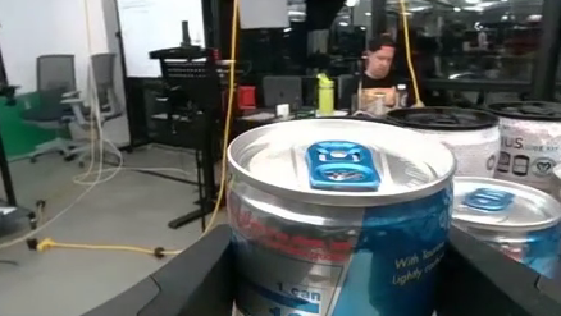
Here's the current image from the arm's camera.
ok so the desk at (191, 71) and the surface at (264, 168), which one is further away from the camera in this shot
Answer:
The desk at (191, 71).
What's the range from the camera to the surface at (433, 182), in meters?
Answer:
0.081 m.
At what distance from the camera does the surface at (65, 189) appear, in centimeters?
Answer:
348.0 cm.
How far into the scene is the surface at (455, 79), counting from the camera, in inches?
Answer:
132.4 in.
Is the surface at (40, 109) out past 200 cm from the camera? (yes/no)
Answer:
Yes.
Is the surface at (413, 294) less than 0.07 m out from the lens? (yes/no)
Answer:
No.
